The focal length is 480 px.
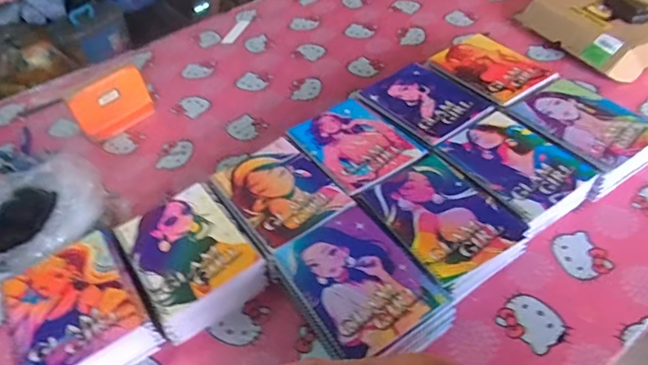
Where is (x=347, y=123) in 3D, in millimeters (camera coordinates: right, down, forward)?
(43, -108, 871)

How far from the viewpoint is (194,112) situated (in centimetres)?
106.0

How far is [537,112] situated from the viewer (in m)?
0.850

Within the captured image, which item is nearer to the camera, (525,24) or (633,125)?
(633,125)

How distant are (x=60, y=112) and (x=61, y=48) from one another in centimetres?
124.7

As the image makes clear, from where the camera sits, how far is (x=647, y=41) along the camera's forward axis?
104.0 cm

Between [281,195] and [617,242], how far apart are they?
526mm

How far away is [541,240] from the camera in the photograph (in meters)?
0.748

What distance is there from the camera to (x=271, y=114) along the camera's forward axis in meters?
1.031

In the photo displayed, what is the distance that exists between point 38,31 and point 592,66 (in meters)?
2.175

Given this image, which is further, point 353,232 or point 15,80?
point 15,80

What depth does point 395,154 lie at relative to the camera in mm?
803

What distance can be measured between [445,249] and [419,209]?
8.1 centimetres

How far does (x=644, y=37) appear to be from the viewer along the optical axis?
103.5 centimetres

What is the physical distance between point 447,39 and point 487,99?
37.0 centimetres

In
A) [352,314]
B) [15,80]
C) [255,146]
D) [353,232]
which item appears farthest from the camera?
[15,80]

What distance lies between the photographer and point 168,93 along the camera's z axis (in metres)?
1.127

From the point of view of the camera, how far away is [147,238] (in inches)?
28.20

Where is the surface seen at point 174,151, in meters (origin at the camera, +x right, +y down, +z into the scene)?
(-0.306, -0.063, 0.977)

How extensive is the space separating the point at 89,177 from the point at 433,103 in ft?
2.022

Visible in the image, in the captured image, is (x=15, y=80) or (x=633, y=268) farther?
(x=15, y=80)

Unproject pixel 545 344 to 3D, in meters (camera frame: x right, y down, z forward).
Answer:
(0.294, 0.214, 0.634)

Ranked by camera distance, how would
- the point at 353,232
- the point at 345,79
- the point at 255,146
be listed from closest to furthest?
the point at 353,232
the point at 255,146
the point at 345,79
